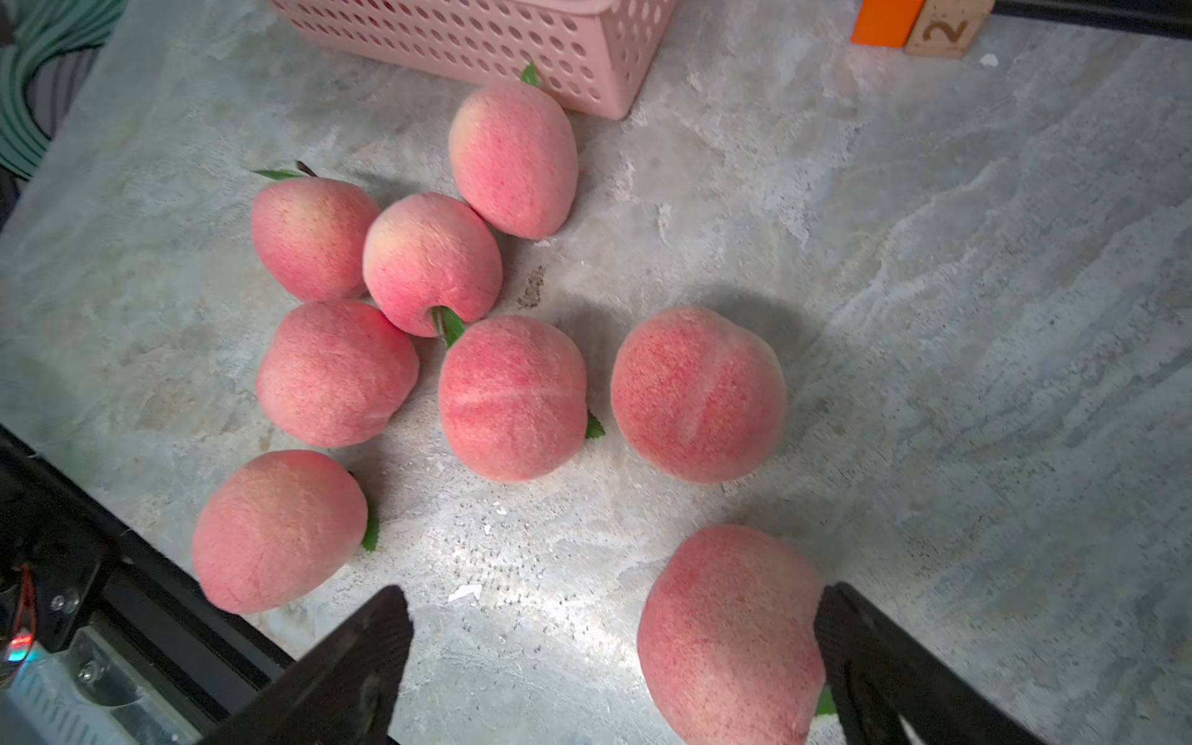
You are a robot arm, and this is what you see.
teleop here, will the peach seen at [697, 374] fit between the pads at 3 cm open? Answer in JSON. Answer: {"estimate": false}
